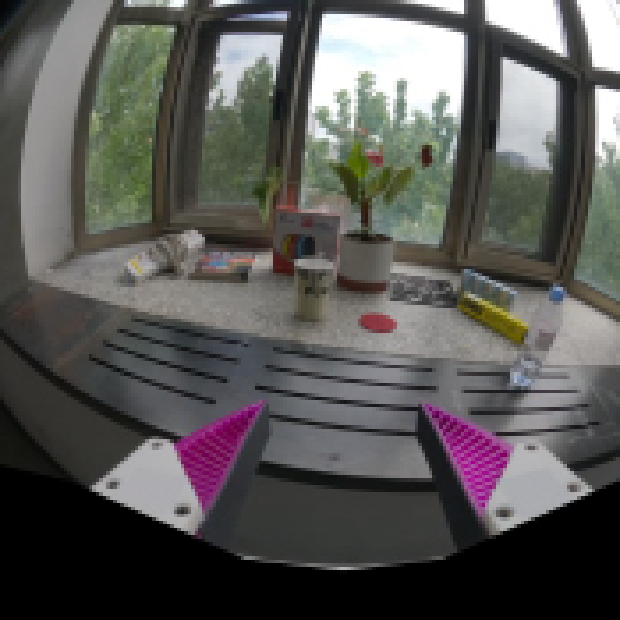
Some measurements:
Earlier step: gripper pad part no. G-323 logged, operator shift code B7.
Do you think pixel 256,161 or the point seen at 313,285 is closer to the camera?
the point seen at 313,285
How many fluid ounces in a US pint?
16 US fluid ounces
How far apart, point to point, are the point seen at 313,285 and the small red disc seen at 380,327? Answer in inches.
7.4 inches
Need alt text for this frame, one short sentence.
An open robot gripper faces a windowsill holding a plant, a cup, a bottle and assorted small items.
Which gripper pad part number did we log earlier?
G-323
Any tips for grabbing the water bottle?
Grip it gently around the body and keep it upright, since thin plastic can crush or tip.
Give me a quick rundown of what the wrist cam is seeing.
The gripper's two magenta-ribbed fingers are open in front of a speckled windowsill with a dark slotted ledge along its near edge. On the sill are a potted plant, a patterned cup, a red disc, some boxes and other small items, with a water bottle toward the right. Trees and a cloudy sky show through the windows behind.
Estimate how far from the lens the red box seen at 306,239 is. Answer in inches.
37.6 inches
